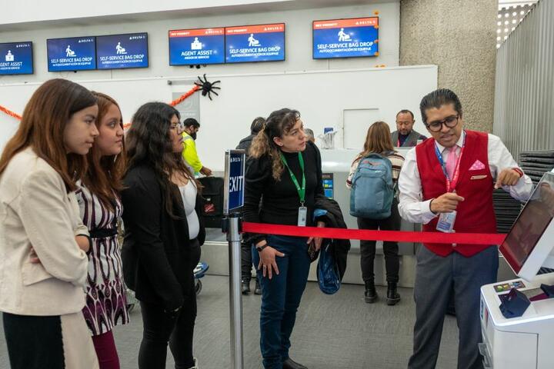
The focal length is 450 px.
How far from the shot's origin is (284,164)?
2.30m

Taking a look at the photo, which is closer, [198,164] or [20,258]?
[20,258]

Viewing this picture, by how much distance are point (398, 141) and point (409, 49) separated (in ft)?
10.9

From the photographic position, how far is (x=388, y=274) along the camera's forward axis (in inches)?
150

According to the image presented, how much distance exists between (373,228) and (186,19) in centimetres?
678

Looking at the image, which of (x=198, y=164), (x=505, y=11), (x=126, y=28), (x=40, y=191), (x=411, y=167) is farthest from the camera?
(x=126, y=28)

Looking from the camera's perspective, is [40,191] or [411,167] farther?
[411,167]

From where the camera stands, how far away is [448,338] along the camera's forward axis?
3066 millimetres

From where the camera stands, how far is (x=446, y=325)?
10.8ft

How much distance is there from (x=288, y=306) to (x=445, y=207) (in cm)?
108

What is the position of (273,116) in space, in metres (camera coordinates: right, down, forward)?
(-0.02, -0.35, 2.29)

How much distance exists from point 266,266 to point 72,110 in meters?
1.25

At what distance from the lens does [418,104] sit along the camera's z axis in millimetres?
7047

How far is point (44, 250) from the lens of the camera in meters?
1.27

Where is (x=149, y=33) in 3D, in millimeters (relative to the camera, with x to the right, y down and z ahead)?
(-2604, -3091, 9133)

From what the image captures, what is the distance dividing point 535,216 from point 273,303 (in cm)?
138

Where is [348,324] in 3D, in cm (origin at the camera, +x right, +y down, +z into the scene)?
(53, 104, 333)

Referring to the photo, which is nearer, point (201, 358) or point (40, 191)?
point (40, 191)

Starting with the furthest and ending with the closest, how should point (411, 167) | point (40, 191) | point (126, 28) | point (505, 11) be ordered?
point (126, 28) > point (505, 11) > point (411, 167) > point (40, 191)

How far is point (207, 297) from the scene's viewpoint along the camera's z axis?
3932 mm

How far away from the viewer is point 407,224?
13.5ft

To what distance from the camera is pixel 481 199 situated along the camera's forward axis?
1896mm

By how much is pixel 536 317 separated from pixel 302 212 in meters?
1.35
